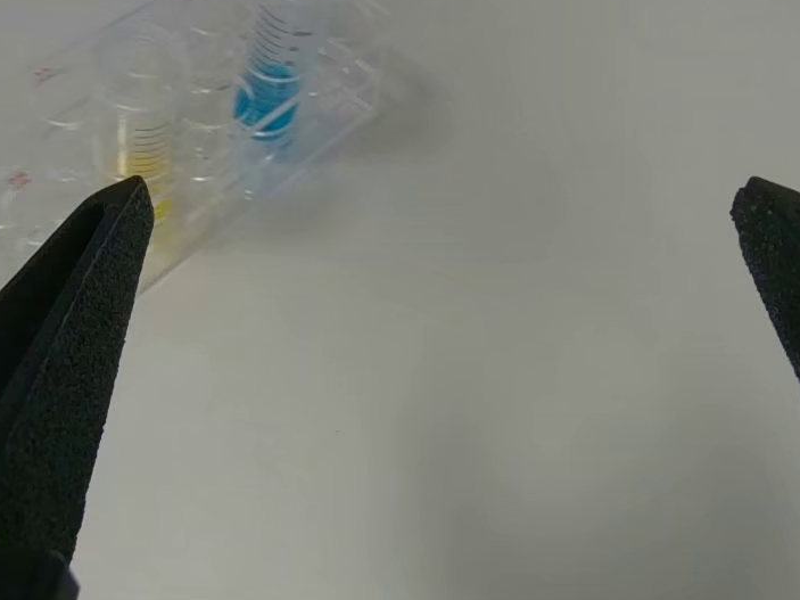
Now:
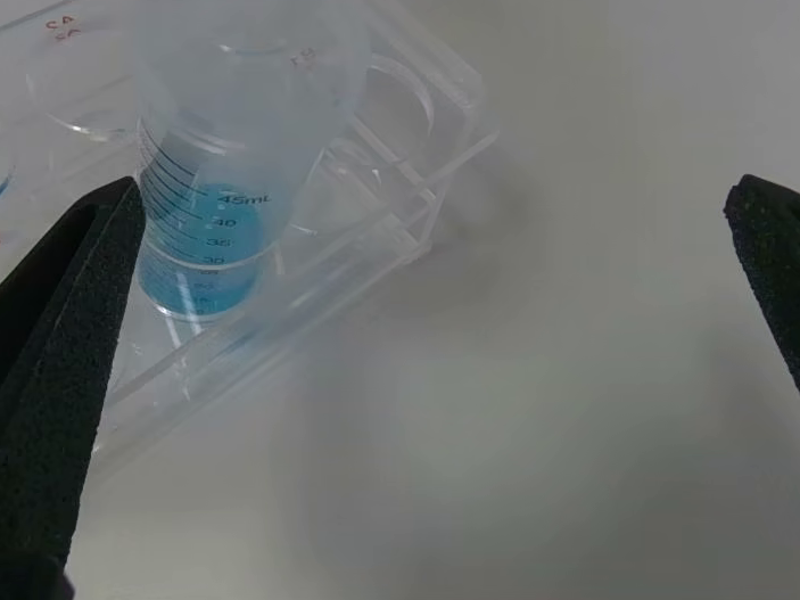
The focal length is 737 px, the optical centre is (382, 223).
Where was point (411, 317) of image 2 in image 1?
[374, 152]
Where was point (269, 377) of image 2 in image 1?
[301, 185]
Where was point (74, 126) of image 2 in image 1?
[165, 73]
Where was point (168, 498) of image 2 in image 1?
[259, 240]
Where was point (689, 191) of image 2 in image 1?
[528, 79]
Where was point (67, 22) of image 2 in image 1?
[145, 18]
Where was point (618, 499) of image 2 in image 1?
[498, 227]
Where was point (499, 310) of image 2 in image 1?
[422, 145]
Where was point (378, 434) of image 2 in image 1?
[364, 206]
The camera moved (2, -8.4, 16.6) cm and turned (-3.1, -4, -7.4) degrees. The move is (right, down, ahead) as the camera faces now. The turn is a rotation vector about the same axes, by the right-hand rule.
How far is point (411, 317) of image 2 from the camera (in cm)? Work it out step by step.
Match in image 1: (374, 152)
Lens distortion: small
Without the rotation = (374, 152) rotated by (3.1, 4, 7.4) degrees = (437, 114)
Shift in y = 114 − 317 = -203 px
Pixels from centre = 114 − 223 = -109 px
Depth = (focal length × move down − pixels from centre × move ahead) ÷ shift = (737 × (-8.4) − (-109) × 16.6) ÷ (-203) = (-6190.8 − (-1809.4)) ÷ (-203) = -4381.4 ÷ (-203) = 21.6 cm
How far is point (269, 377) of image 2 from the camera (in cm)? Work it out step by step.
Match in image 1: (301, 185)
Lens distortion: small
Without the rotation = (301, 185) rotated by (3.1, 4, 7.4) degrees = (361, 138)
Shift in y = 138 − 377 = -239 px
Pixels from centre = 138 − 223 = -85 px
Depth = (focal length × move down − pixels from centre × move ahead) ÷ shift = (737 × (-8.4) − (-85) × 16.6) ÷ (-239) = (-6190.8 − (-1411)) ÷ (-239) = -4779.8 ÷ (-239) = 20.0 cm
